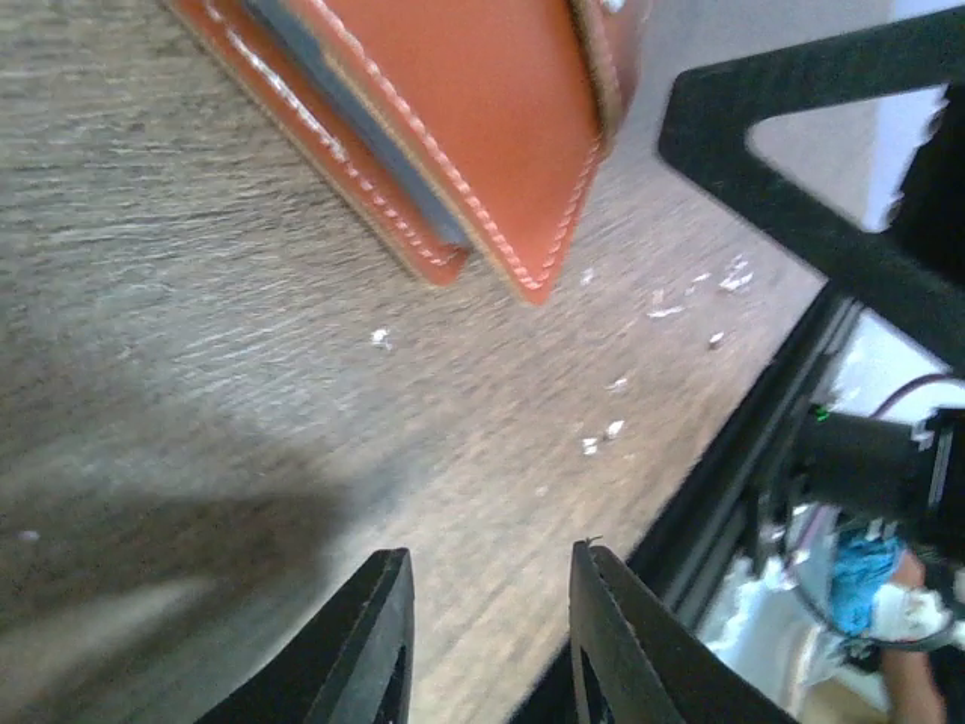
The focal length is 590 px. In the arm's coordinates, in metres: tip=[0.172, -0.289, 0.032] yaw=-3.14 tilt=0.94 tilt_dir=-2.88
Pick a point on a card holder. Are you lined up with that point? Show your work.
Card holder: at (460, 121)
Going straight down, the gripper lands at: (392, 539)
Error right in the picture ≈ -0.001 m
Error up in the picture ≈ 0.070 m
Picture right, in the arm's axes = (cos(yaw), sin(yaw)) = (cos(-3.14), sin(-3.14)) = (-1.000, -0.002)
Picture up, in the arm's axes = (-sin(yaw), cos(yaw)) = (0.002, -1.000)
Move = error right × picture right + error up × picture up = -0.001 × (-1.000, -0.002) + 0.070 × (0.002, -1.000) = (0.001, -0.070) m
Goal = tip + move = (0.172, -0.289) + (0.001, -0.070) = (0.173, -0.359) m
Distance to move = √(0.001² + (-0.070)²) = 0.070 m
Lined up (within 0.02 m)? 0.070 ≥ 0.02, so no
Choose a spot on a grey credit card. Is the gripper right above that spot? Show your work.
Grey credit card: at (299, 44)
Going straight down, the gripper lands at: (392, 539)
Error right in the picture ≈ -0.017 m
Error up in the picture ≈ 0.079 m
Picture right, in the arm's axes = (cos(yaw), sin(yaw)) = (cos(-3.14), sin(-3.14)) = (-1.000, -0.002)
Picture up, in the arm's axes = (-sin(yaw), cos(yaw)) = (0.002, -1.000)
Move = error right × picture right + error up × picture up = -0.017 × (-1.000, -0.002) + 0.079 × (0.002, -1.000) = (0.017, -0.079) m
Goal = tip + move = (0.172, -0.289) + (0.017, -0.079) = (0.189, -0.368) m
Distance to move = √(0.017² + (-0.079)²) = 0.081 m
Lined up (within 0.02 m)? 0.081 ≥ 0.02, so no
